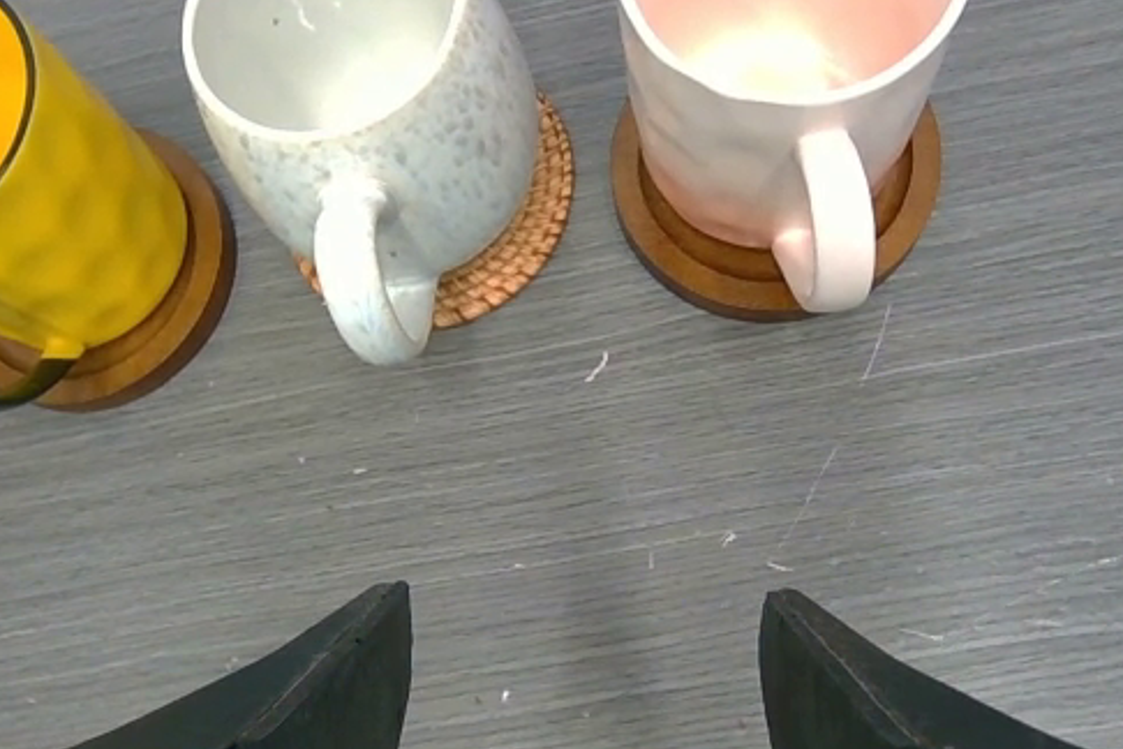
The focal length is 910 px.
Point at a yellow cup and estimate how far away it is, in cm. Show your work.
Position in the image: (24, 211)
Opposite edges: (28, 26), (28, 398)
Apparent span = 398 − 26 = 372 px
Real span ≈ 10.8 cm
Depth = focal length × real span ÷ apparent span = 910 × 10.8 ÷ 372 = 26.4 cm
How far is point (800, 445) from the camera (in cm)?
29.3
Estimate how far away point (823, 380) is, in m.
0.30
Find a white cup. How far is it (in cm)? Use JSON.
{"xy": [359, 72], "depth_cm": 28.3}
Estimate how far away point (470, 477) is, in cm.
30.4
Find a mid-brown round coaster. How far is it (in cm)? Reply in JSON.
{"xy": [733, 280], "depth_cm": 29.4}
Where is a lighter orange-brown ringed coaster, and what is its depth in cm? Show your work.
Position in the image: (481, 285)
Opposite edges: (467, 322), (568, 133)
Apparent span = √((568 − 467)² + (322 − 133)²) = 214 px
Real span ≈ 7.7 cm
Depth = focal length × real span ÷ apparent span = 910 × 7.7 ÷ 214 = 32.7 cm
